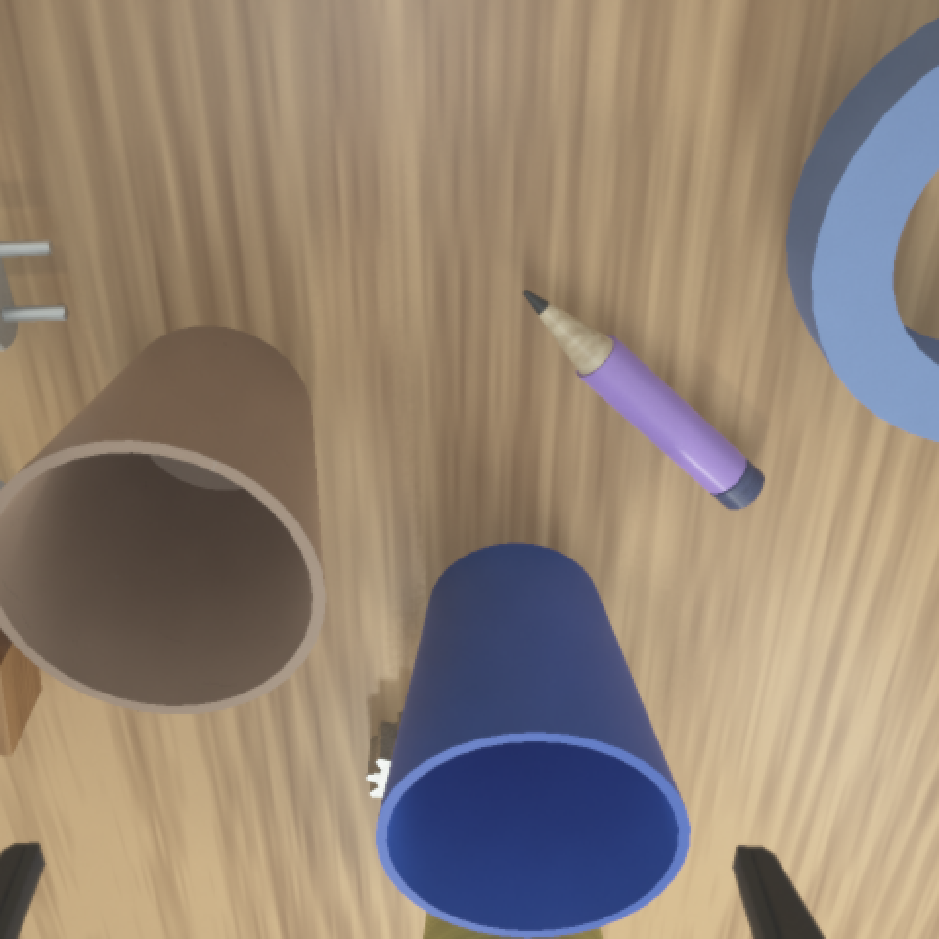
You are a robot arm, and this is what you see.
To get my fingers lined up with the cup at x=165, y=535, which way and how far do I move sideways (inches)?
left: 2.8 inches
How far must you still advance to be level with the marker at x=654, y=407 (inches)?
about 7.0 inches
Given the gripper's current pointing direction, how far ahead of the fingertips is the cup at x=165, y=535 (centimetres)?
about 16.9 centimetres
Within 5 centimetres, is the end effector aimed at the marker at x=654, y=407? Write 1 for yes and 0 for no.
0
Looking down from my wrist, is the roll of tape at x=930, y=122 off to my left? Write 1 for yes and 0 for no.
0
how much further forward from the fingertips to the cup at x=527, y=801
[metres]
about 0.144 metres
